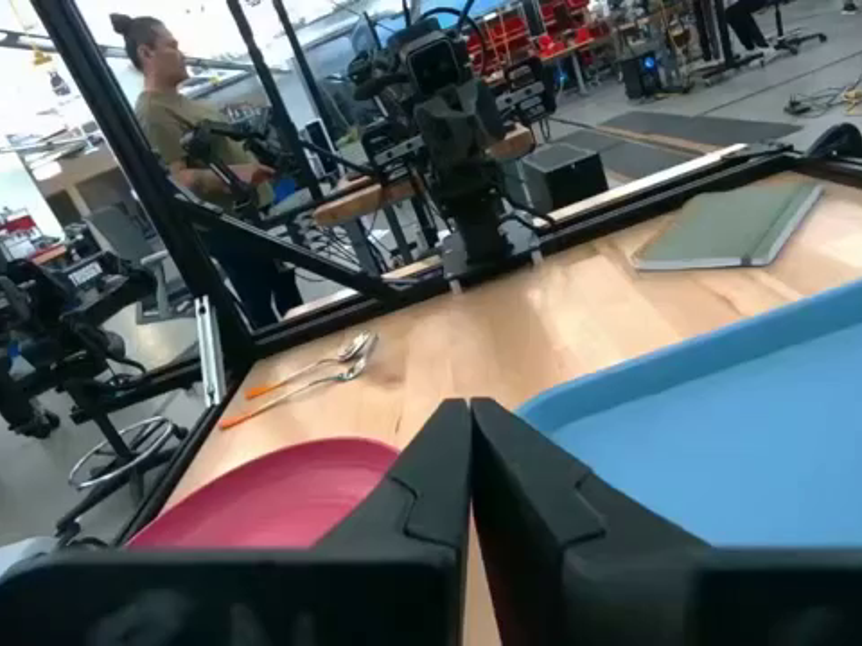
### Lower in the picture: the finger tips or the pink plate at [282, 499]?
the pink plate at [282, 499]

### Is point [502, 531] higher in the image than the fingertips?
no

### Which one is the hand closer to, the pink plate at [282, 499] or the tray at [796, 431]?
tray

